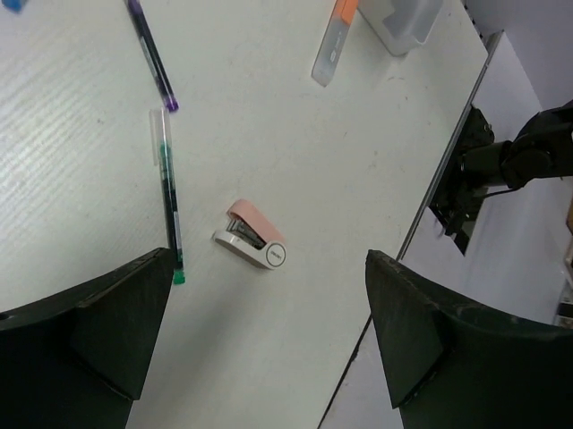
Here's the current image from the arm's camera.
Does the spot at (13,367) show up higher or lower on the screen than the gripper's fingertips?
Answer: Lower
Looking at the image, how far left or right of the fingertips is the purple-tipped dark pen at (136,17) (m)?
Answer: Left 0.11 m
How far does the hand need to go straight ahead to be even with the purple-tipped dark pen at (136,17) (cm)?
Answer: 21 cm
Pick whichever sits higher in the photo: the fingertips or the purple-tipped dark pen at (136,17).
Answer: The purple-tipped dark pen at (136,17)
